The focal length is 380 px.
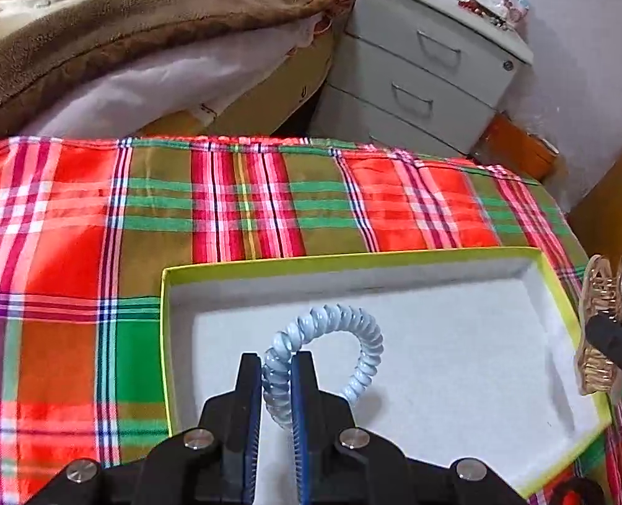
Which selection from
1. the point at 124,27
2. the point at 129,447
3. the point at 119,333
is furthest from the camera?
the point at 124,27

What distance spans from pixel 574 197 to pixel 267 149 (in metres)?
1.43

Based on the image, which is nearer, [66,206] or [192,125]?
[66,206]

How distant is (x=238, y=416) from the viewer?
0.263 ft

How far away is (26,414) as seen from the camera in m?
0.13

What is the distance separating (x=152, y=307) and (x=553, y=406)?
282 mm

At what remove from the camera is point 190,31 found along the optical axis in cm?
38.4

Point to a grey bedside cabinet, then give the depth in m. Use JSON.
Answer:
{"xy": [429, 63], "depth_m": 0.737}

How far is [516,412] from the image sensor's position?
21.2 centimetres

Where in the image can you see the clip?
[602,298]

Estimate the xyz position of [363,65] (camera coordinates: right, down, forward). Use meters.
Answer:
(0.126, -0.424, 0.789)

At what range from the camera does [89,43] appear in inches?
12.37

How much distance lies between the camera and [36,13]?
0.39 m

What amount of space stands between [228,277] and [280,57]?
525mm

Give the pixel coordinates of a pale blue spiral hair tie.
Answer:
(329, 336)

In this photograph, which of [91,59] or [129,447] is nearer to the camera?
[129,447]

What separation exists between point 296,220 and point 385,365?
106 millimetres

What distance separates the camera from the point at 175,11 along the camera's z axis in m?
0.39

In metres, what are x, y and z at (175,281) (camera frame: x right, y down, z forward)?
(-0.064, 0.013, 0.172)

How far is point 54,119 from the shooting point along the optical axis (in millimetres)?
288
